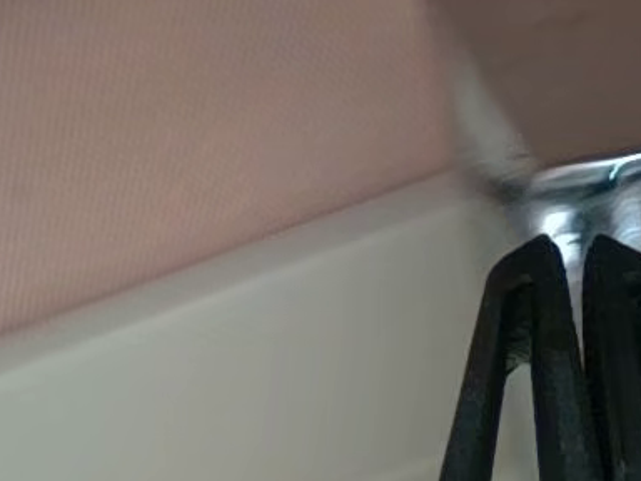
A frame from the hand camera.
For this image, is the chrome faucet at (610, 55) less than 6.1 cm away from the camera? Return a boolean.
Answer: false
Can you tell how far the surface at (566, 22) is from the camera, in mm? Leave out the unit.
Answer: 151
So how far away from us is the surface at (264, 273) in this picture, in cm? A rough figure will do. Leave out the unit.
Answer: 27
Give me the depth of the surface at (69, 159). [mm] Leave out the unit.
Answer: 257
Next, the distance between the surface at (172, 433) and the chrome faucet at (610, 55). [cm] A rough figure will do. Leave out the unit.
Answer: 18
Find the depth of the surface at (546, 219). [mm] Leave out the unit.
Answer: 132
